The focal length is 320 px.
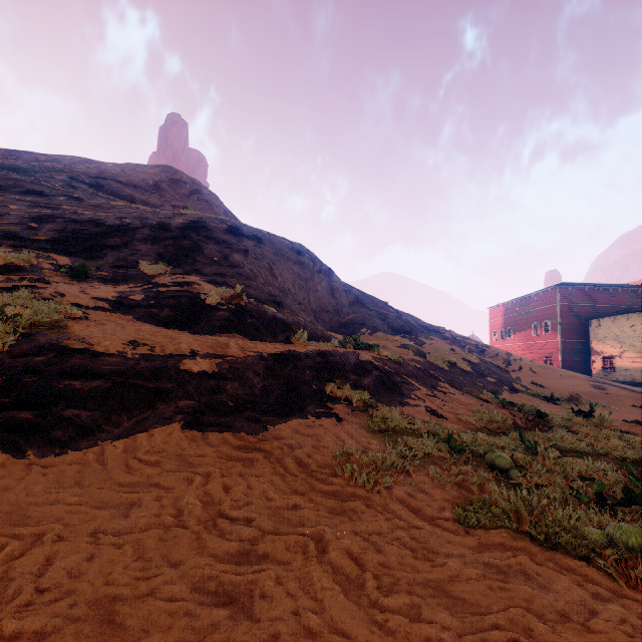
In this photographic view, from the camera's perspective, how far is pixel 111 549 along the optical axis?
2139mm

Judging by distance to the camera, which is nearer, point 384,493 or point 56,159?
point 384,493

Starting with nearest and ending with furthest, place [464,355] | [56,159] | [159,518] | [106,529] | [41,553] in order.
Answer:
[41,553] < [106,529] < [159,518] < [464,355] < [56,159]

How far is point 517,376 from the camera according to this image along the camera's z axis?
64.0ft

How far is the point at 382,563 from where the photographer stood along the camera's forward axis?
2.34 metres

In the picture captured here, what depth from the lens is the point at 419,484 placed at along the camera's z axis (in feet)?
12.5

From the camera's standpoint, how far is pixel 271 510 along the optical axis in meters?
2.91

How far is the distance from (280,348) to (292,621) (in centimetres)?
577

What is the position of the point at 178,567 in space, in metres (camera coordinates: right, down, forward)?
(-0.93, 1.60, 2.08)

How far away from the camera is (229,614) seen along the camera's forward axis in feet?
5.85

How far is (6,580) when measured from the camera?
1847 millimetres

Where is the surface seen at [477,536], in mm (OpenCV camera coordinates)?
(1378, 1889, 2818)

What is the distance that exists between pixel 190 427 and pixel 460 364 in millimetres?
14333

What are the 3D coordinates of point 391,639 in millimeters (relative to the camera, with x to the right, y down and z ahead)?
(378, 1701, 1715)

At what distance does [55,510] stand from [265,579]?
1774 millimetres

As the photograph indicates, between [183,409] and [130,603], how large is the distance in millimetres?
2877

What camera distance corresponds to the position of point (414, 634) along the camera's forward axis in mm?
1742

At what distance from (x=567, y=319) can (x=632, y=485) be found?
38.7m

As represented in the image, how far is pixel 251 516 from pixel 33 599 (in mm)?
1410

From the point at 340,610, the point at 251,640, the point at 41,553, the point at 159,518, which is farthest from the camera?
the point at 159,518

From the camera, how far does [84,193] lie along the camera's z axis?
20.0 metres

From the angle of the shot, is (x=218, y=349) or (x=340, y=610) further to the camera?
(x=218, y=349)

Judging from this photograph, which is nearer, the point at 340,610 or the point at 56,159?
the point at 340,610
